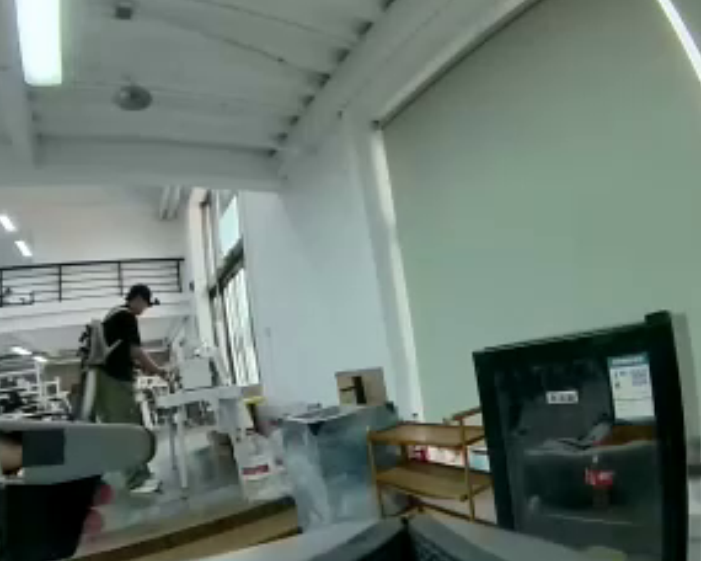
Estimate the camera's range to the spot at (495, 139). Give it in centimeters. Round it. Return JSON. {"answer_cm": 188}
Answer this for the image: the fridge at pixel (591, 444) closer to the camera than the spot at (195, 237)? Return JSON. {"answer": true}
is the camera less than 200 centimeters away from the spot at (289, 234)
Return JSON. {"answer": false}
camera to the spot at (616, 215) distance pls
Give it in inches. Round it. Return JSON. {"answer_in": 53}
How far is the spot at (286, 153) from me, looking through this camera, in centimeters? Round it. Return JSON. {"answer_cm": 338}
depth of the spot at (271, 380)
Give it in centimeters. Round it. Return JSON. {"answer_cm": 389}
